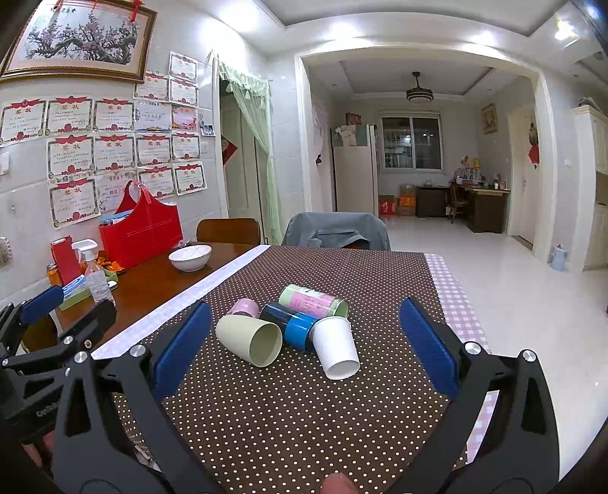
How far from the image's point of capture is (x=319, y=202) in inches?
119.49

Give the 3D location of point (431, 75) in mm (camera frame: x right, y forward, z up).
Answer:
(2143, 2818, 2761)

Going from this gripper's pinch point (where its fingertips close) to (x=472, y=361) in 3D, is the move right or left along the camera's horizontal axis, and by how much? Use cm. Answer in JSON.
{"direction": "right", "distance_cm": 5.6}

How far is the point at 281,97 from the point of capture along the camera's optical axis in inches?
93.57

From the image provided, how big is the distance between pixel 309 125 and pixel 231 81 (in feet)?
3.703

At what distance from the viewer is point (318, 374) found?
0.326 metres

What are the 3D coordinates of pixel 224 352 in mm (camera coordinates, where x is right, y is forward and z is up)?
(-148, 378, -211)

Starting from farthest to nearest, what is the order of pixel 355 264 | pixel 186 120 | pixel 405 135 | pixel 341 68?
pixel 405 135 → pixel 341 68 → pixel 186 120 → pixel 355 264

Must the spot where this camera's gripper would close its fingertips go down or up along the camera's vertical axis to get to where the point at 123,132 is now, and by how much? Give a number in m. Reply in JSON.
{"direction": "up", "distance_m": 0.601}

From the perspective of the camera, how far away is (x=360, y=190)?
3955 mm

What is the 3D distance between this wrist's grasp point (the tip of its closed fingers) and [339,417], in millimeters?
238

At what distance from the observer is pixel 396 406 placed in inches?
9.60

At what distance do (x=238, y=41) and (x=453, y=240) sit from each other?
3.693 meters

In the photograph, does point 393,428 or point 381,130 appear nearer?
point 393,428

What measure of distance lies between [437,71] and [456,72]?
1.094 feet

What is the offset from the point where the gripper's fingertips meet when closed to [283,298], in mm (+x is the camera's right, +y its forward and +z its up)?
(-46, 341, -88)

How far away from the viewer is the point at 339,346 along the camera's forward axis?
1.041 ft

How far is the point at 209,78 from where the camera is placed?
57.41 inches

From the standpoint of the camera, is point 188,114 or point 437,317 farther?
point 188,114

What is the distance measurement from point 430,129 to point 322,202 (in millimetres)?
3282

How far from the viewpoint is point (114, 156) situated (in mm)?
855

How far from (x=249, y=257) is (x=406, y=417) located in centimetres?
73.7

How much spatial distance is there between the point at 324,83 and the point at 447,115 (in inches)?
110.35

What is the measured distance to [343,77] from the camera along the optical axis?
3225mm

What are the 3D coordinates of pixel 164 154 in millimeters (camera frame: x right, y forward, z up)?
(-866, 1191, 517)

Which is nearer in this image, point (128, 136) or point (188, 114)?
point (128, 136)

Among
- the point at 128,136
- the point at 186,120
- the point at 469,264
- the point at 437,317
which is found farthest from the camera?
the point at 469,264
